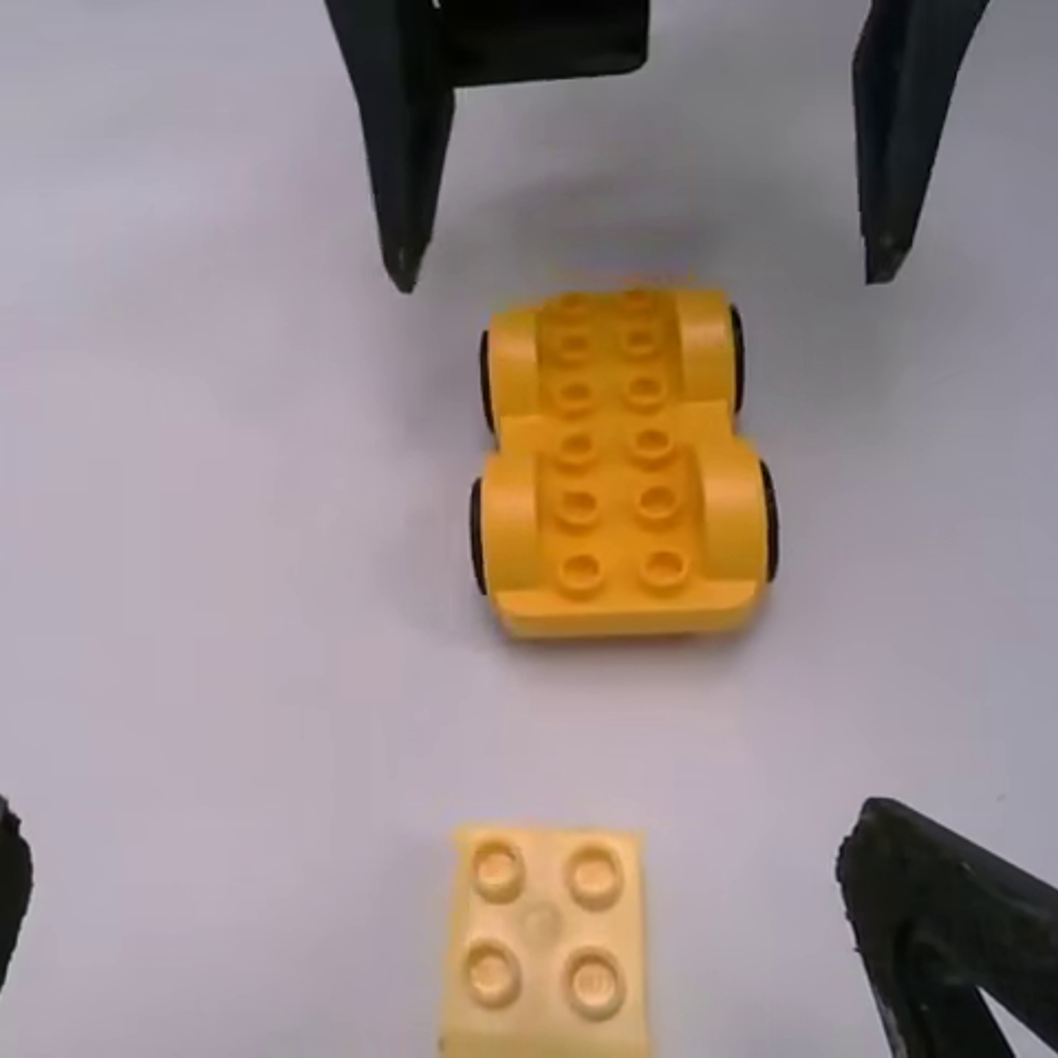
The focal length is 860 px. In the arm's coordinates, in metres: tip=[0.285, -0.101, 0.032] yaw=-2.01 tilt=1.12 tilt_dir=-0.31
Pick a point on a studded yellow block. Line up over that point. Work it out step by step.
Studded yellow block: at (545, 970)
Going straight down, the gripper lands at: (516, 950)
Offset right in the image: about 0.004 m
Offset up in the image: about -0.002 m
Image right, in the arm's axes = (cos(yaw), sin(yaw)) = (cos(-2.01), sin(-2.01)) = (-0.425, -0.905)
Image up, in the arm's axes = (-sin(yaw), cos(yaw)) = (0.905, -0.425)
Move = offset right * image right + offset up * image up = 0.004 * (-0.425, -0.905) + (-0.002) * (0.905, -0.425) = (-0.004, -0.003) m
Target = tip + move = (0.285, -0.101) + (-0.004, -0.003) = (0.281, -0.104) m
Length of the move = sqrt((-0.004)^2 + (-0.003)^2) = 0.005 m
Lined up before the move (within 0.02 m)? 0.005 < 0.02, so yes
